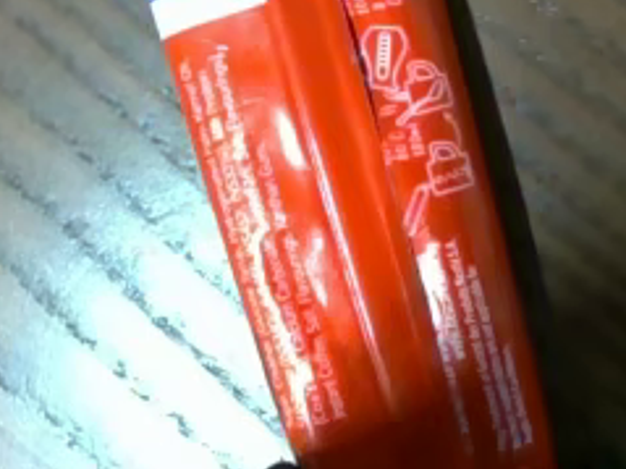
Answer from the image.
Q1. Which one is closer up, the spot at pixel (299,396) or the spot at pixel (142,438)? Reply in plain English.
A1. Between the spot at pixel (299,396) and the spot at pixel (142,438), the one more in the foreground is the spot at pixel (299,396).

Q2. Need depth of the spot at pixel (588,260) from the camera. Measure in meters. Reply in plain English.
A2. The spot at pixel (588,260) appears at a camera distance of 0.089 m.

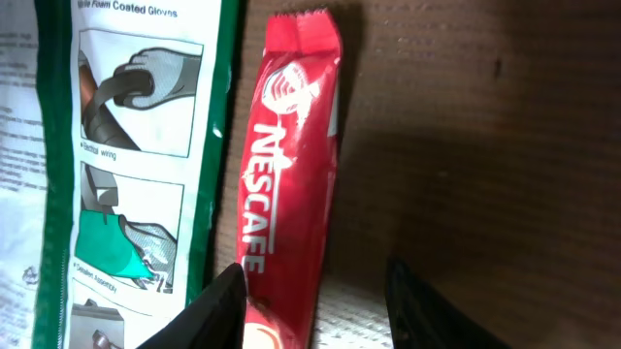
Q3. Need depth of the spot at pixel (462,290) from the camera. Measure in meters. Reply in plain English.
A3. The spot at pixel (462,290) appears at a camera distance of 0.091 m.

